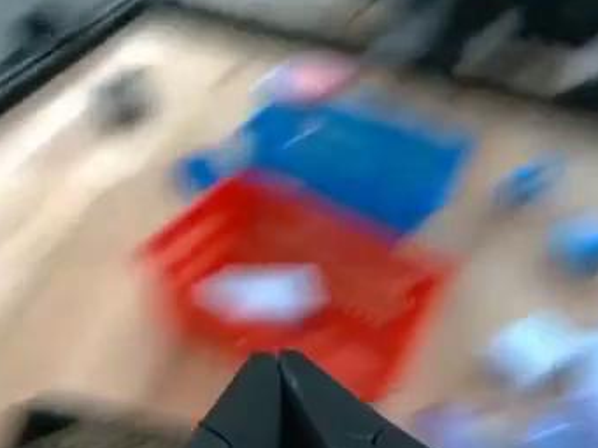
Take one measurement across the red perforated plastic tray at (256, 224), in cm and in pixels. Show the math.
Real span ~ 15.6 cm
Edge pixels: (170, 225), (415, 342)
Apparent span = sqrt((415 - 170)**2 + (342 - 225)**2) = 272 px
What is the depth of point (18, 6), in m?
2.765
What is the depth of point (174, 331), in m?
0.345
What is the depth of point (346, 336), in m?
0.354
